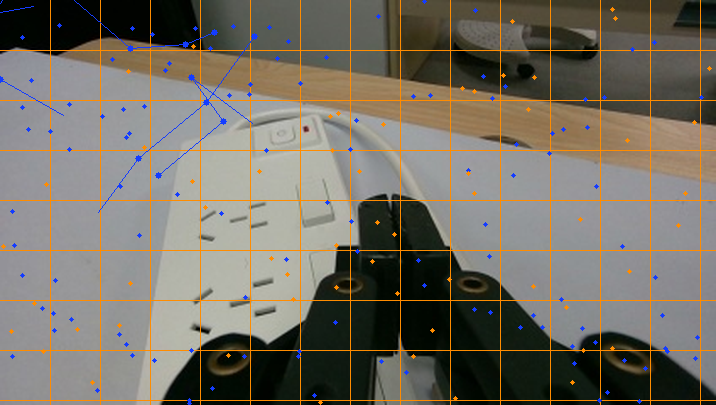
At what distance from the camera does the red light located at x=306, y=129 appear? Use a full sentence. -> The camera is 21 cm from the red light located at x=306, y=129.
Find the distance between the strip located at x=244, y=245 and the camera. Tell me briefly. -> That's 16 cm.
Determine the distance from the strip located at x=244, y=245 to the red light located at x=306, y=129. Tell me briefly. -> It comes to 8 cm.
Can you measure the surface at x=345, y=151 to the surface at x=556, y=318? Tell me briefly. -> It's about 15 cm.
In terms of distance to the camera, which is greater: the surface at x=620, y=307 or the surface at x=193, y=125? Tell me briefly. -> The surface at x=193, y=125 is further away.
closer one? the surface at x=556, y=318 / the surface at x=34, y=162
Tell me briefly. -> The surface at x=556, y=318 is nearer the lens.
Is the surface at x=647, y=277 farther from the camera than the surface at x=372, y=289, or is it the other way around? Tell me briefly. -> Farther: the surface at x=647, y=277
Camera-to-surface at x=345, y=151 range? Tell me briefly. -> The surface at x=345, y=151 sits about 24 cm away.
